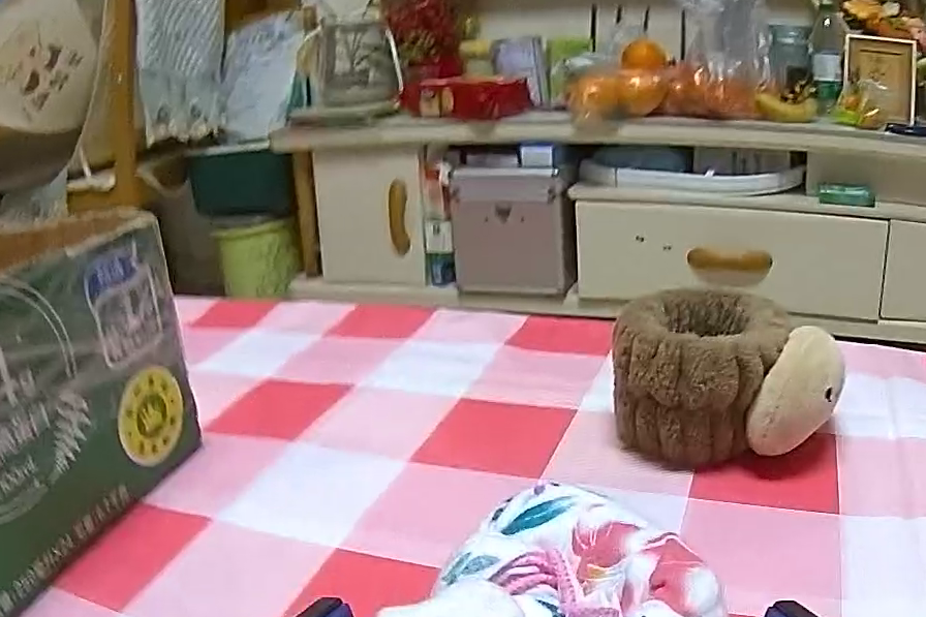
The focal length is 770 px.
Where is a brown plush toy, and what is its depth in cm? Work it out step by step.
Position in the image: (715, 374)
Endpoints: (614, 379), (843, 379)
Apparent size = 843 - 614 = 229 px
True size ≈ 8.0 cm
Distance = focal length * true size / apparent size = 770 * 8.0 / 229 = 26.9 cm
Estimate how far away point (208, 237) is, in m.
1.602
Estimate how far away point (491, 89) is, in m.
1.154
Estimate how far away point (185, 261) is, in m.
1.645
